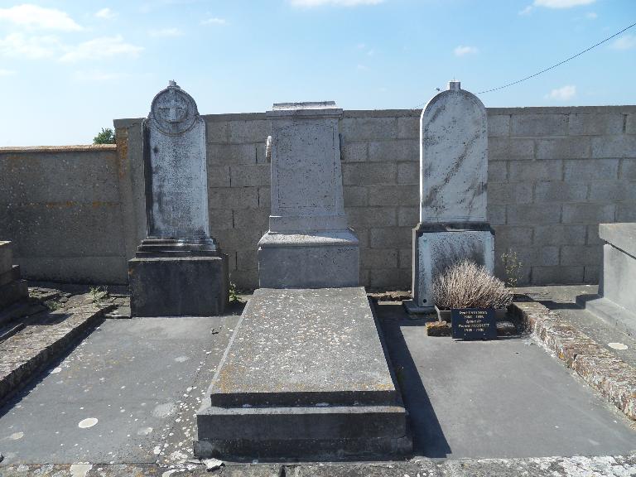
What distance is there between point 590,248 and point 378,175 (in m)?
2.95

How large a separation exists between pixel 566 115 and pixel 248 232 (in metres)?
4.26

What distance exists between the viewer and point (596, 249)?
6512mm

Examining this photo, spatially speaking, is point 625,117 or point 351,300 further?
point 625,117

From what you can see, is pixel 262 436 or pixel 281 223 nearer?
pixel 262 436

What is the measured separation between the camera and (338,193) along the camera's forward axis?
16.5 ft

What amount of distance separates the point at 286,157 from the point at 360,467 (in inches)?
123

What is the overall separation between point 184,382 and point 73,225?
391cm

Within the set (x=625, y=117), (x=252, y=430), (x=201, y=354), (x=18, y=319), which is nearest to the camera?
(x=252, y=430)

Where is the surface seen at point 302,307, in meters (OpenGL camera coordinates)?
(-0.13, -0.59, -4.24)

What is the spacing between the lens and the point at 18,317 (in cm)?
503

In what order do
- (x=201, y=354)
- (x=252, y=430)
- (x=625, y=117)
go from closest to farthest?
(x=252, y=430) < (x=201, y=354) < (x=625, y=117)

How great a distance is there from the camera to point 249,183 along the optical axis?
6.36 meters

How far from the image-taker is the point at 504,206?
636 cm

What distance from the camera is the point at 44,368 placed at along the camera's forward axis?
3.90m

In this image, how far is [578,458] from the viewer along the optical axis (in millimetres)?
2670

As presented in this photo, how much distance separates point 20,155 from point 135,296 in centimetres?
297

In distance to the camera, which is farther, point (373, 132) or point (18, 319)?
point (373, 132)

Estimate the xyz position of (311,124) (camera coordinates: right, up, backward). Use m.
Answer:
(-0.06, 1.13, -4.94)

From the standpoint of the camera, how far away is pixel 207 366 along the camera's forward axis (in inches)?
154

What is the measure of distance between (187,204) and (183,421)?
2661 mm

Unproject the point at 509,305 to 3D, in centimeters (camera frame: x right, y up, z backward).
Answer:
(191, -67, -496)

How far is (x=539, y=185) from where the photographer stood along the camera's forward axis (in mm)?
6328
